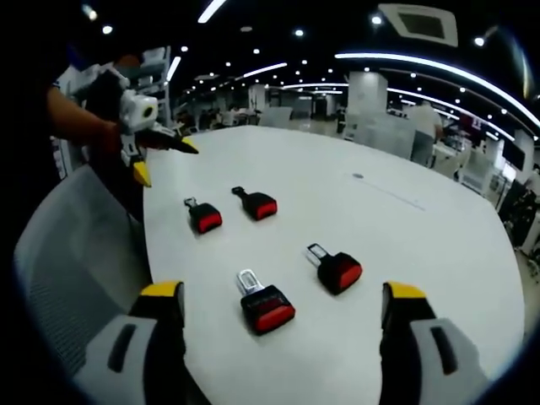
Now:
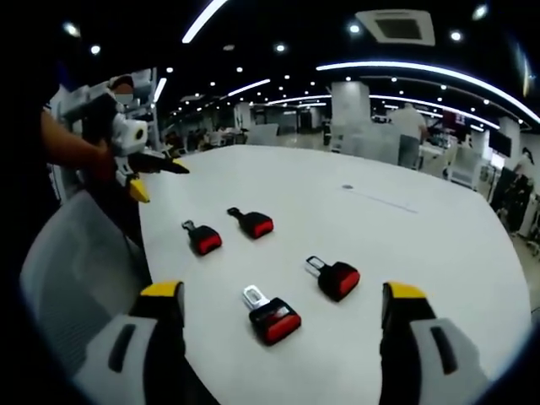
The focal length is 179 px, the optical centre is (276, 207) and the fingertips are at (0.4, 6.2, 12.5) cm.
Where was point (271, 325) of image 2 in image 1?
[263, 314]
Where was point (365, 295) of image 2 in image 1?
[365, 291]
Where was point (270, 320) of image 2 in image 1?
[262, 308]
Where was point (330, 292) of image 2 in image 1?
[329, 284]
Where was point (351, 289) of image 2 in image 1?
[351, 284]
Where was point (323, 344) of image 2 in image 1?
[316, 339]
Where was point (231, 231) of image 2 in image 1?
[233, 211]
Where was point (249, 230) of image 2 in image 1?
[251, 211]
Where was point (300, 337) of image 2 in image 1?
[293, 328]
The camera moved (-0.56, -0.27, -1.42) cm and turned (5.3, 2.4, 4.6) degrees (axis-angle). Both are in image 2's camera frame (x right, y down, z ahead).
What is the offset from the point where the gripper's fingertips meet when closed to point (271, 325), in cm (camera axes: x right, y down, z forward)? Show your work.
Same point in image 1: (263, 314)
Lens distortion: too large to triangulate
Estimated depth ≈ 16.1 cm
Right of the camera ≈ -0.5 cm
Down from the camera ≈ 12.6 cm
From the fingertips = (right, down, depth) − fingertips = (-0.5, 12.6, 16.1) − (0.4, 6.2, 12.5) = (-0.9, 6.4, 3.6) cm
Is that point where the fingertips would close? no
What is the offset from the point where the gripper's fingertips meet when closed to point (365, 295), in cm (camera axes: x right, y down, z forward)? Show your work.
Same point in image 1: (365, 291)
Lens distortion: too large to triangulate
Estimated depth ≈ 20.8 cm
Right of the camera ≈ 12.7 cm
Down from the camera ≈ 12.5 cm
From the fingertips = (right, down, depth) − fingertips = (12.7, 12.5, 20.8) − (0.4, 6.2, 12.5) = (12.3, 6.3, 8.3) cm
Is that point where the fingertips would close? no
